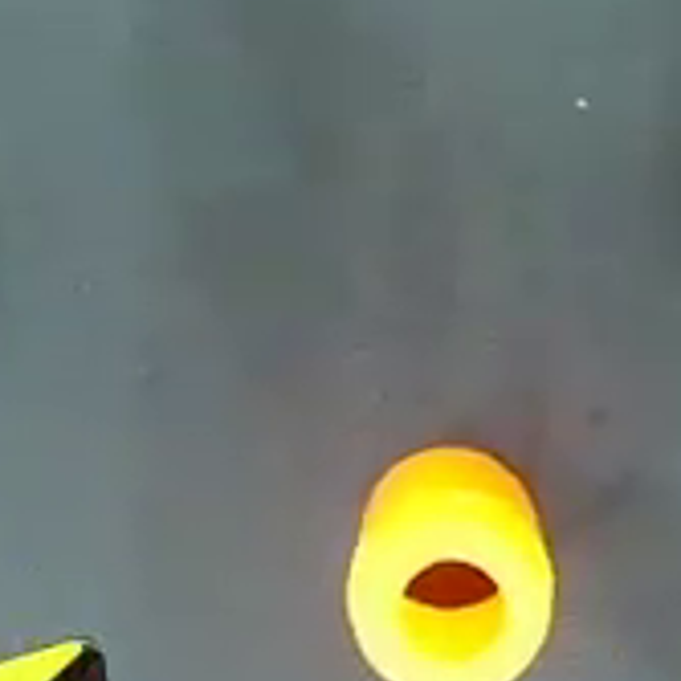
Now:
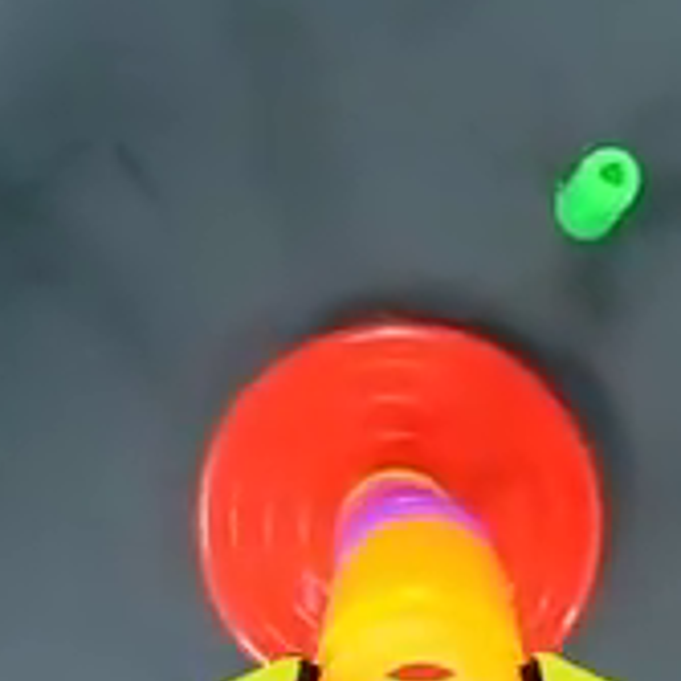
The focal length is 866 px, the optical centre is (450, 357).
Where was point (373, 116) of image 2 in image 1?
[389, 439]
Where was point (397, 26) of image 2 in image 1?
[520, 213]
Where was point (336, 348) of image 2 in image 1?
out of view
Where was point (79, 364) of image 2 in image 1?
out of view
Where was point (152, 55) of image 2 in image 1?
out of view
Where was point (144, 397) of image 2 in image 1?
out of view
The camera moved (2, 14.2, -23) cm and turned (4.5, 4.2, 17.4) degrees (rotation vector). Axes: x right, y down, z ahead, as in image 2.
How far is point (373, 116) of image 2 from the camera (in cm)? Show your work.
Match in image 1: (389, 439)
Lens distortion: too large to triangulate
Estimated depth ~ 38.5 cm
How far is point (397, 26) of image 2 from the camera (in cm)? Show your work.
Match in image 1: (520, 213)
Lens distortion: too large to triangulate
Estimated depth ~ 39.0 cm
